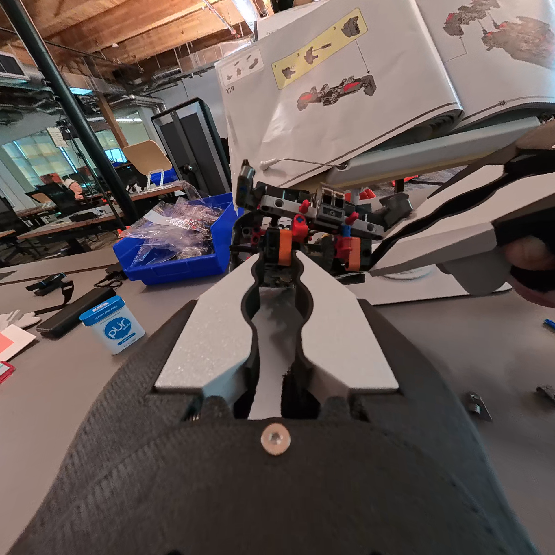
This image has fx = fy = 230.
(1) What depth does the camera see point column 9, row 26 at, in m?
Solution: Approx. 3.626m.
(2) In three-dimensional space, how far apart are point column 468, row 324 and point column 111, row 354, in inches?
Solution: Approx. 18.6in.
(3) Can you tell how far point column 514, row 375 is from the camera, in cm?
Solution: Approx. 20.5cm.
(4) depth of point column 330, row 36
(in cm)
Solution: Approx. 25.8cm.
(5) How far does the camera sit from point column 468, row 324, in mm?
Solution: Approx. 258mm.
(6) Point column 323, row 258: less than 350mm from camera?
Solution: Yep.
